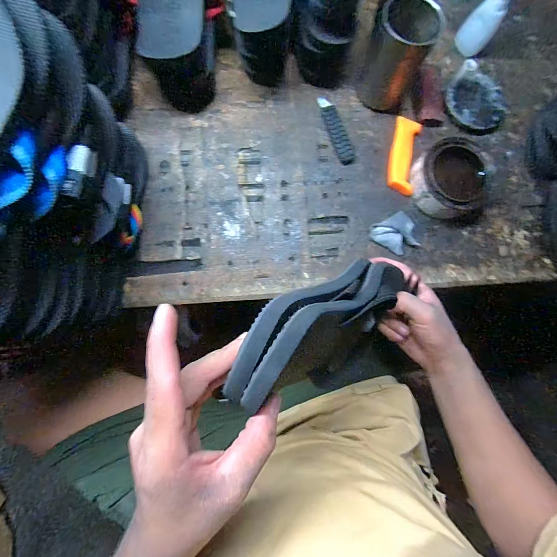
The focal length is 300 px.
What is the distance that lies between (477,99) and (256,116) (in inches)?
13.49

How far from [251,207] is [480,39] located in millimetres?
449

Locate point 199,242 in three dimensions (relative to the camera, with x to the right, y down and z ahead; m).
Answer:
(-0.111, -0.050, 0.419)

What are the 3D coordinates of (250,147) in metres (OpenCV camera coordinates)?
(-0.042, -0.198, 0.447)

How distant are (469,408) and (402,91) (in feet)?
1.448

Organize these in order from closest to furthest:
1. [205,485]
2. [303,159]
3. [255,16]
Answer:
[205,485] < [255,16] < [303,159]

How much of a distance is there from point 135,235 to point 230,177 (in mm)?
157

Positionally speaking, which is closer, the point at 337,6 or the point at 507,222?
the point at 337,6

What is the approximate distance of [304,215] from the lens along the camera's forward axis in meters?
0.434

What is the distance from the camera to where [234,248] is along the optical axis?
0.421m

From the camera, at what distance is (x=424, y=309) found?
0.343 m

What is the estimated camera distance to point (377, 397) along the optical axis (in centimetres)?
41.7

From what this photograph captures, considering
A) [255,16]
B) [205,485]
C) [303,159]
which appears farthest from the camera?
[303,159]

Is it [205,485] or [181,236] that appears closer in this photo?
[205,485]

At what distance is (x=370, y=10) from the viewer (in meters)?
0.400

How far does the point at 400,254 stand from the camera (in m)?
0.428

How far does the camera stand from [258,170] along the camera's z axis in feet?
1.451

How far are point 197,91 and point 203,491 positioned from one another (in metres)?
0.479

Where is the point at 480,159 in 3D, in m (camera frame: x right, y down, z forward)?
(0.287, -0.169, 0.423)

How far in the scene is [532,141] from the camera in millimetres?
449

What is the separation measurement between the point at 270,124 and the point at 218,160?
0.098m

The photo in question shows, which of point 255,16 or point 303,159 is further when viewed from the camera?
point 303,159

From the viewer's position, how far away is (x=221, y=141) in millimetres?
444
